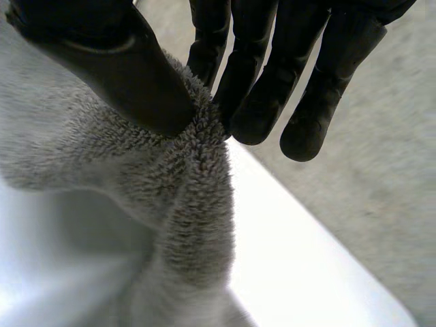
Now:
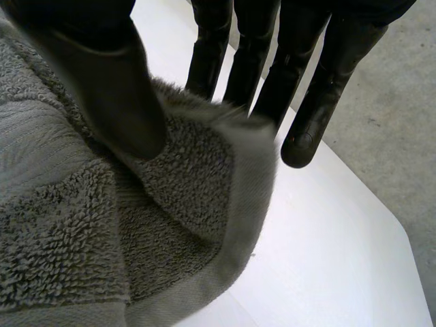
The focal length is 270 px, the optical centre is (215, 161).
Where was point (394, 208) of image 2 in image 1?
[401, 297]
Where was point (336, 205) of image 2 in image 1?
[340, 306]
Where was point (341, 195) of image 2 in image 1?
[345, 293]
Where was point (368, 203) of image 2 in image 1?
[373, 296]
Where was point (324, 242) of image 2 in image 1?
out of view
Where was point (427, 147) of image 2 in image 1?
[423, 240]
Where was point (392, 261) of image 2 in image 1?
out of view
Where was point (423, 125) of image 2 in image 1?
[416, 220]
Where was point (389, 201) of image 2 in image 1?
[395, 291]
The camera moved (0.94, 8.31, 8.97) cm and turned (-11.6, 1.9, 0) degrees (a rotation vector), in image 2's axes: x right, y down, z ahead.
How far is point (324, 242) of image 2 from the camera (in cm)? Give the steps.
Same point in image 1: out of view, so can't triangulate
Depth by eye ≈ 31.3 cm
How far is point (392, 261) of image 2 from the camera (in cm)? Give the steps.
Same point in image 1: out of view, so can't triangulate
Depth by eye ≈ 42.1 cm
